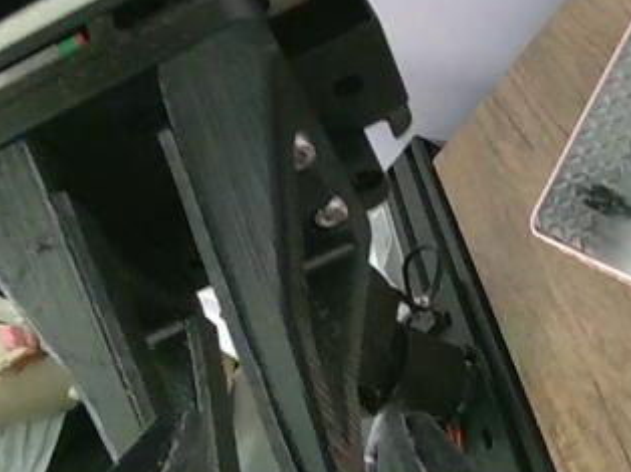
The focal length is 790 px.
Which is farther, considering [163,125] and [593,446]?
[593,446]

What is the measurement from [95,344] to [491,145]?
58.3 centimetres

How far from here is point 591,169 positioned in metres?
0.502

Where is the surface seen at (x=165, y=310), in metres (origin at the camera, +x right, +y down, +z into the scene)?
(-0.030, 0.015, 0.157)

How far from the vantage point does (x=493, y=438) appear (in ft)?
1.673

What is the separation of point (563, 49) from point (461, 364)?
10.65 inches

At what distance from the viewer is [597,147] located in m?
0.499

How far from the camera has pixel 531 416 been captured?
1.664 ft

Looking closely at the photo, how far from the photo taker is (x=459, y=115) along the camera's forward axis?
2.593ft

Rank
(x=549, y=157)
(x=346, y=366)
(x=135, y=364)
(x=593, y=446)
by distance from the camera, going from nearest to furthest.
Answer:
(x=135, y=364), (x=346, y=366), (x=593, y=446), (x=549, y=157)

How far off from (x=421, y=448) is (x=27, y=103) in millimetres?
93

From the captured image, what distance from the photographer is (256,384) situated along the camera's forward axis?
0.381 ft

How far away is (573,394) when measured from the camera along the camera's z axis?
1.577 feet

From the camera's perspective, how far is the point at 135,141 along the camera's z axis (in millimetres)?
141

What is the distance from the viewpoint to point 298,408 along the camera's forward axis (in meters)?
0.115

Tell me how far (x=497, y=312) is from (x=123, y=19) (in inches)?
18.53

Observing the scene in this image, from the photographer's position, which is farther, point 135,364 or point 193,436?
point 135,364

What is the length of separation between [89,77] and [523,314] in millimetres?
460

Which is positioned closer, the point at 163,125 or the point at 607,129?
the point at 163,125

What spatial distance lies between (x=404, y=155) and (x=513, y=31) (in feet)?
0.527

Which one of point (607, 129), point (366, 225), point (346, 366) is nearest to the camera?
point (346, 366)

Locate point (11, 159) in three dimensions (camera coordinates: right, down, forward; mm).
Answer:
(-52, -13, 131)

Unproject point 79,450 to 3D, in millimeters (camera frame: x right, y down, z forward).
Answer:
(-438, 397, 1465)
